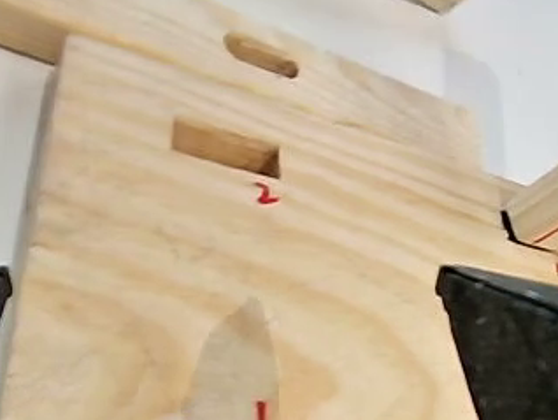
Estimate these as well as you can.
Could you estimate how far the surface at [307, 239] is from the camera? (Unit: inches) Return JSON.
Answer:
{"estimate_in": 6.4}
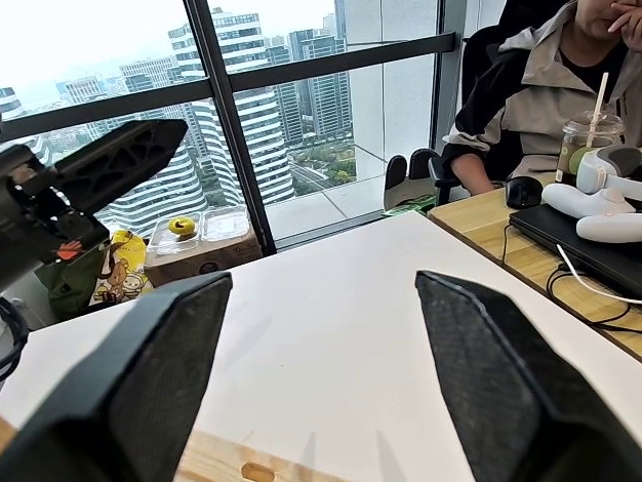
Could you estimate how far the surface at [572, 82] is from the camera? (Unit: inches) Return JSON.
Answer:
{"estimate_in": 30.8}
